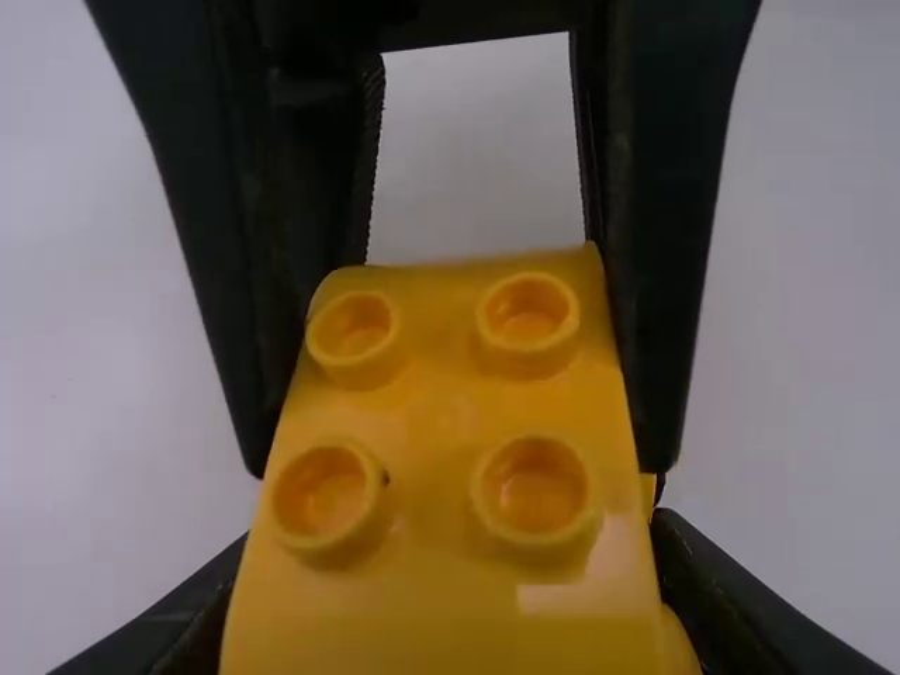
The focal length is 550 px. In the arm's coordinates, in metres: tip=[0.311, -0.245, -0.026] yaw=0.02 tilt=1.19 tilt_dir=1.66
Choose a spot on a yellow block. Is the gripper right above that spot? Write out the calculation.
Yellow block: at (388, 582)
Going straight down, the gripper lands at: (475, 567)
Error right in the image ≈ 0.000 m
Error up in the image ≈ -0.020 m
Image right, in the arm's axes = (cos(yaw), sin(yaw)) = (cos(0.02), sin(0.02)) = (1.000, 0.020)
Image up, in the arm's axes = (-sin(yaw), cos(yaw)) = (-0.020, 1.000)
Move = error right × image right + error up × image up = 0.000 × (1.000, 0.020) + (-0.020) × (-0.020, 1.000) = (0.000, -0.020) m
New position = tip + move = (0.311, -0.245) + (0.000, -0.020) = (0.311, -0.265) m
Distance to move = √(0.000² + (-0.020)²) = 0.02000 m
Lined up (within 0.02 m)? 0.02000 ≥ 0.02, so no
